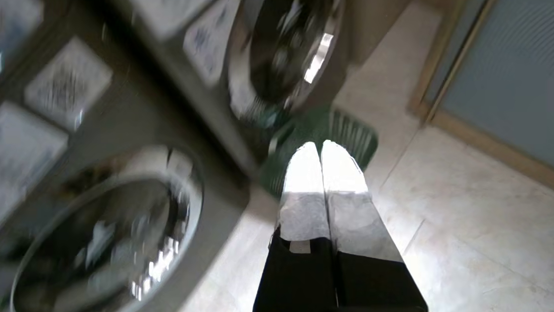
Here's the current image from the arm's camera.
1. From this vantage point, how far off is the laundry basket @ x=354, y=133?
approx. 48.2 inches
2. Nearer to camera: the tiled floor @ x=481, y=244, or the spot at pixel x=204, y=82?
the spot at pixel x=204, y=82
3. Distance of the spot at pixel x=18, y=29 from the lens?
approx. 16.2 inches
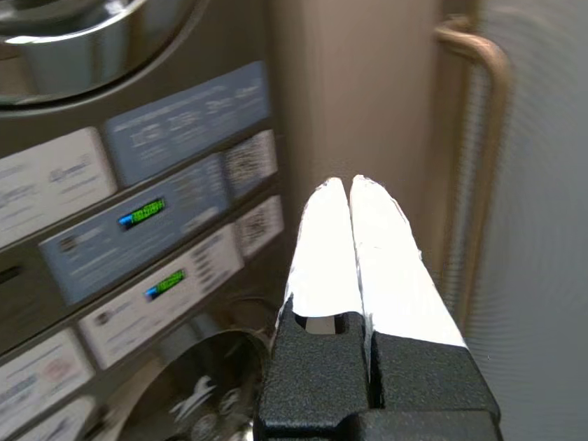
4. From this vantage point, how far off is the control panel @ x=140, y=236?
approx. 26.7 inches
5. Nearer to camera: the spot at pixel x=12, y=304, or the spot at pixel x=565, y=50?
the spot at pixel x=565, y=50
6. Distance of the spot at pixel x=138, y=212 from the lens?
approx. 26.0 inches
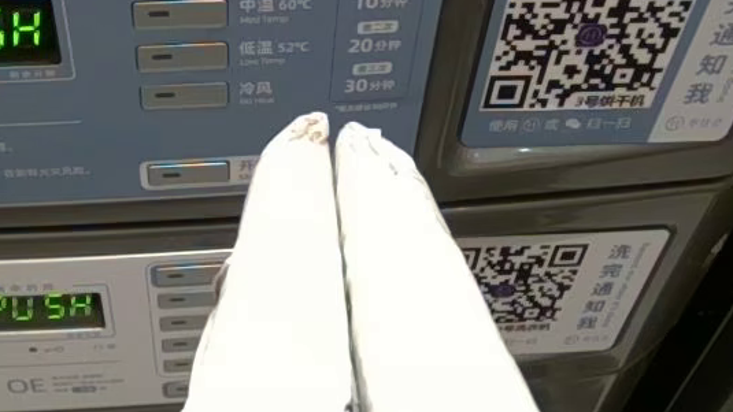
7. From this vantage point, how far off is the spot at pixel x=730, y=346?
approx. 21.1 inches
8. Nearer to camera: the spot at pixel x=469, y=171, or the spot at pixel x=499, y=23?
the spot at pixel x=499, y=23
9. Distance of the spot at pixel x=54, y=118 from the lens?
approx. 10.9 inches
